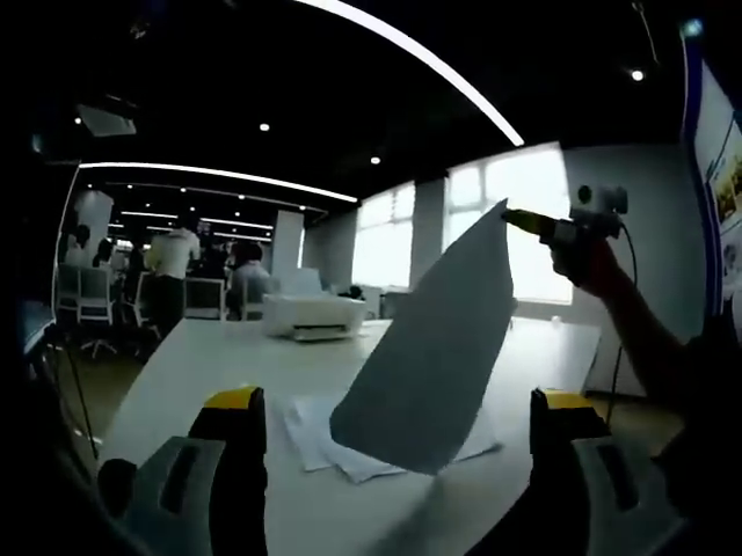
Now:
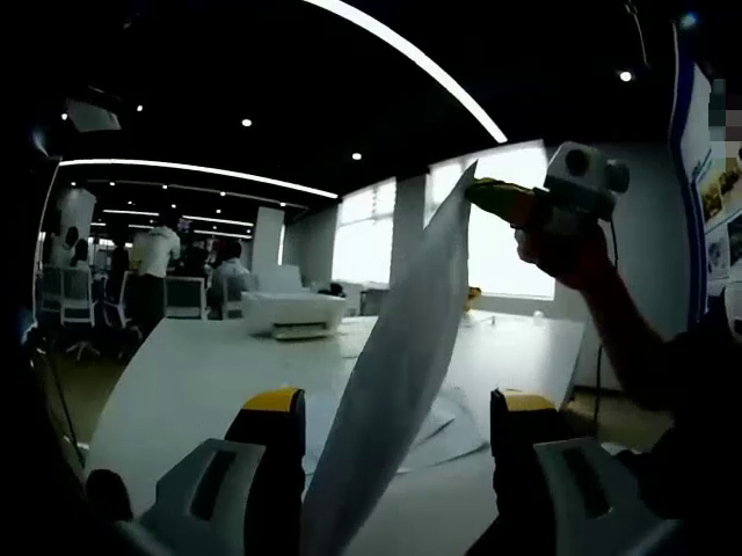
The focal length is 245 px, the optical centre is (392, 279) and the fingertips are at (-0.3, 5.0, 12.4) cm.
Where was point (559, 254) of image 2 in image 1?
[581, 267]
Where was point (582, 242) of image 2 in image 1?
[597, 256]
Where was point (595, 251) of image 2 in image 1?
[608, 264]
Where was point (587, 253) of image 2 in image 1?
[601, 265]
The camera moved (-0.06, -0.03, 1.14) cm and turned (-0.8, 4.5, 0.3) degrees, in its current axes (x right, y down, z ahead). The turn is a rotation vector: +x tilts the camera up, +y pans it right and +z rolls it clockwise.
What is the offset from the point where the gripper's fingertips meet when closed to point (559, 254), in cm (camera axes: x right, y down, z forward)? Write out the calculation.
Same point in image 1: (581, 267)
Lens distortion: too large to triangulate
Depth by eye: about 20.6 cm
Right of the camera: about 16.9 cm
Down from the camera: about -2.5 cm
From the fingertips = (right, down, depth) - fingertips = (16.9, -2.5, 20.6) - (-0.3, 5.0, 12.4) = (17.2, -7.5, 8.2) cm
Between the fingers? no
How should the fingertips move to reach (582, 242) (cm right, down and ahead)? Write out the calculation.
Same point in image 1: (597, 256)
Lens distortion: too large to triangulate
Depth by eye: about 19.1 cm
Right of the camera: about 19.2 cm
Down from the camera: about -3.7 cm
From the fingertips = (right, down, depth) - fingertips = (19.2, -3.7, 19.1) - (-0.3, 5.0, 12.4) = (19.5, -8.7, 6.7) cm
Between the fingers? no
